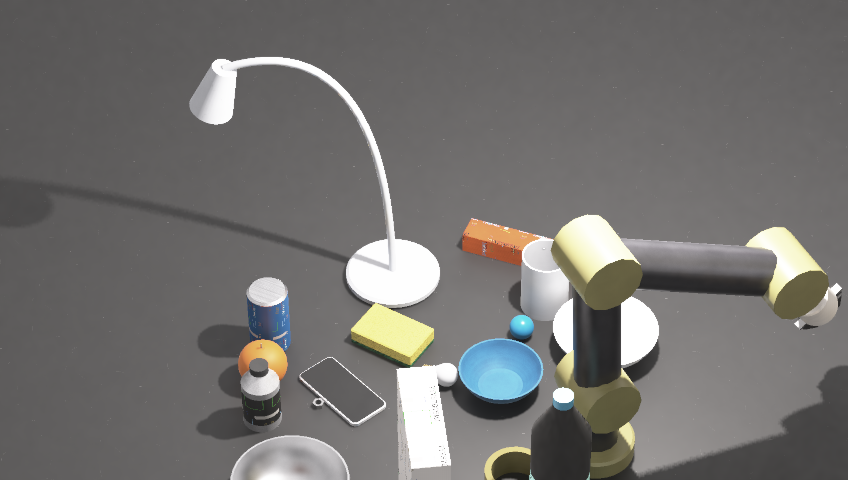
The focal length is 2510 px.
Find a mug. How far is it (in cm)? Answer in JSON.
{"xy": [542, 282], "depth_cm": 405.7}
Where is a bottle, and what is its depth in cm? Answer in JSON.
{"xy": [561, 441], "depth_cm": 358.7}
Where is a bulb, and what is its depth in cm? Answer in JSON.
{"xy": [446, 374], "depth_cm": 398.5}
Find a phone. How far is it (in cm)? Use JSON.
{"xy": [342, 391], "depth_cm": 399.3}
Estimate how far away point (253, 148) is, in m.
4.434
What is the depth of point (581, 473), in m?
3.636
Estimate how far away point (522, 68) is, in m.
4.591
